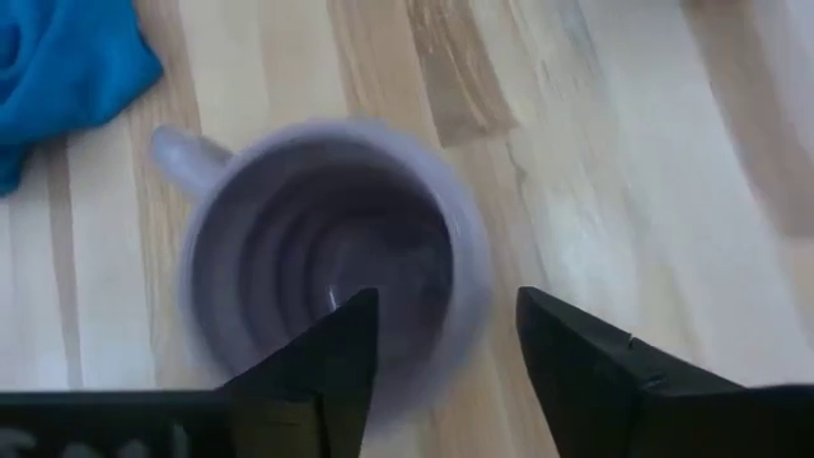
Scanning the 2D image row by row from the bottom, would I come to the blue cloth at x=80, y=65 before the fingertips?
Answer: No.
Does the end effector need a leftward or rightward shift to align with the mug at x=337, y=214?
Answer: Easy: left.
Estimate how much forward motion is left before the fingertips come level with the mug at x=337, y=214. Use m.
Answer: 0.067 metres along the approach axis.
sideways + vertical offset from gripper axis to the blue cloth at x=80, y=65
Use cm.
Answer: You'd move 20.6 centimetres to the left and 6.2 centimetres up.
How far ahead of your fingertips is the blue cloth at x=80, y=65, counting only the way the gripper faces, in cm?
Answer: Around 16.5 centimetres forward.
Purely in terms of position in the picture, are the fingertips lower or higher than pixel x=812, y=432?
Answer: The fingertips are higher in the picture.
